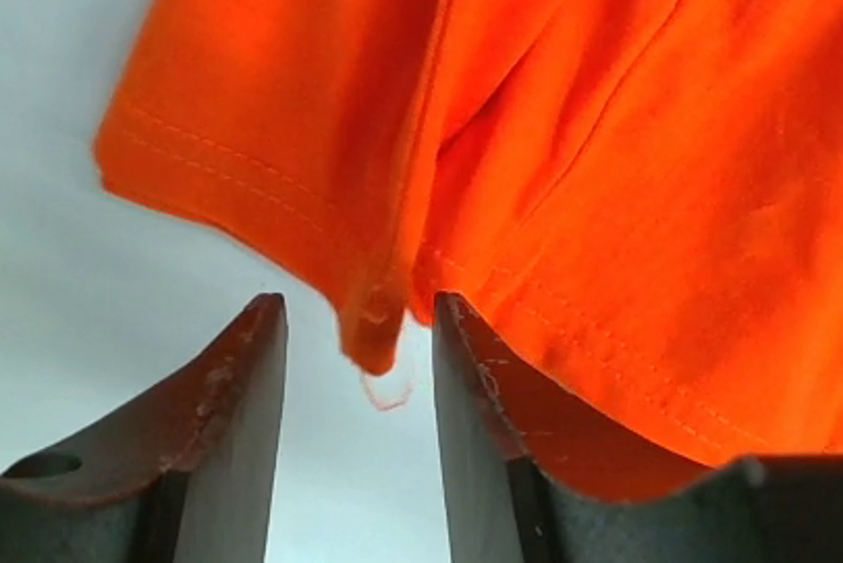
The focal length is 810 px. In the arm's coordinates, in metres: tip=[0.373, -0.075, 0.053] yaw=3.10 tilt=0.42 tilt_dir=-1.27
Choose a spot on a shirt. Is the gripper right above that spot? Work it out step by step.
Shirt: pixel (609, 28)
Where the gripper would land: (372, 259)
Error right in the picture ~ 0.043 m
Error up in the picture ~ 0.046 m
Picture right, in the arm's axes = (cos(yaw), sin(yaw)) = (cos(3.10), sin(3.10)) = (-0.999, 0.042)
Picture up, in the arm's axes = (-sin(yaw), cos(yaw)) = (-0.042, -0.999)
Move = error right * picture right + error up * picture up = 0.043 * (-0.999, 0.042) + 0.046 * (-0.042, -0.999) = (-0.045, -0.044) m
Target = tip + move = (0.373, -0.075) + (-0.045, -0.044) = (0.328, -0.119) m
Length of the move = sqrt((-0.045)**2 + (-0.044)**2) = 0.063 m
Lined up (within 0.02 m)? 0.063 >= 0.02, so no
